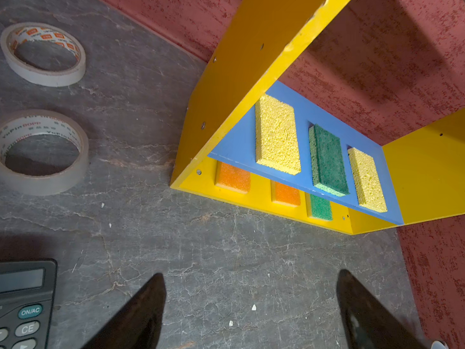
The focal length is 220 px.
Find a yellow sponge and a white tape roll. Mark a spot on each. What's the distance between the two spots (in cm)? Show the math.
Yellow sponge: at (278, 155), depth ~ 32.0 cm
White tape roll: at (22, 32), depth ~ 31.9 cm
Difference in the image plane ~ 41.5 cm
Depth difference = 32.0 - 31.9 = 0.1 cm
Distance = sqrt(difference in the image plane**2 + depth difference**2) = sqrt(41.5**2 + 0.1**2) = 41.5 cm
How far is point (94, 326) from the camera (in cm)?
25.9
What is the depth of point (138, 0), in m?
0.457
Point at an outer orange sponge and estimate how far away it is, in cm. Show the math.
Location: (233, 179)
Edge pixels: (216, 173), (250, 183)
Apparent size = sqrt((250 - 216)**2 + (183 - 173)**2) = 35 px
Actual size ~ 7.2 cm
Distance from the camera = focal length * actual size / apparent size = 220 * 7.2 / 35 = 45.3 cm
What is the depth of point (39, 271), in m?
0.225
